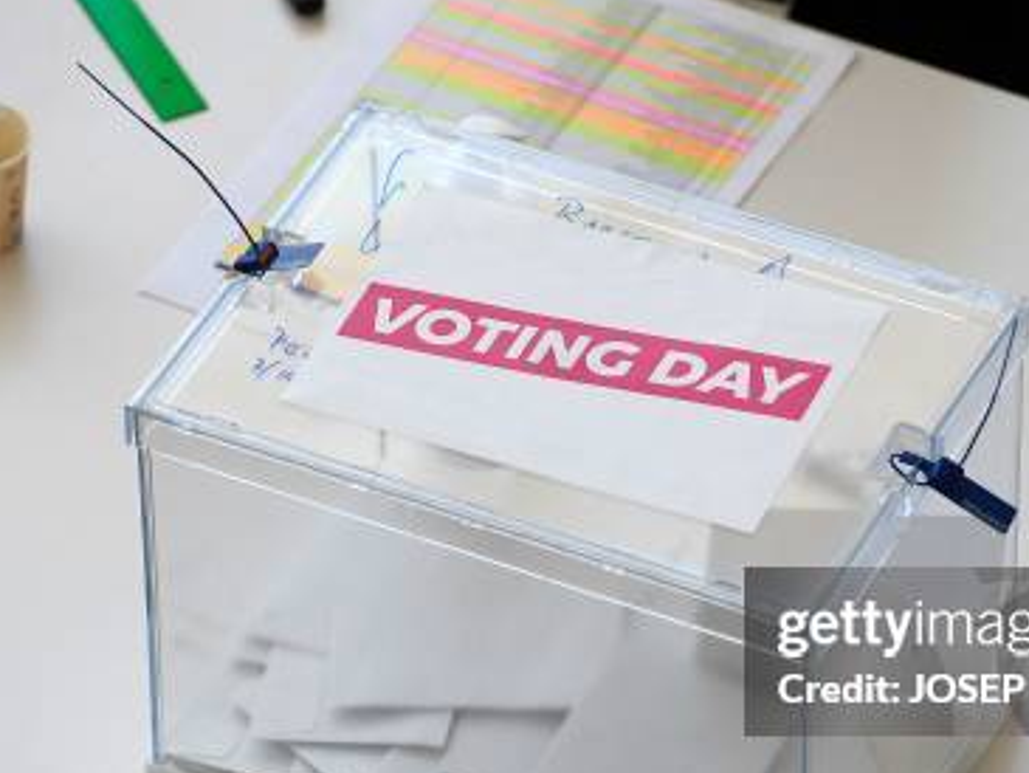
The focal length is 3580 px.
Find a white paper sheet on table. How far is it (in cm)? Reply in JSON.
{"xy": [401, 23], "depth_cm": 233.2}
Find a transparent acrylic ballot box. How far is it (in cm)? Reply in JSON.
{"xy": [525, 568], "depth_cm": 181.5}
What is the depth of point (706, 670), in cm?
183.3
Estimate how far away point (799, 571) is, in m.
1.783
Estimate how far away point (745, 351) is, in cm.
187.5
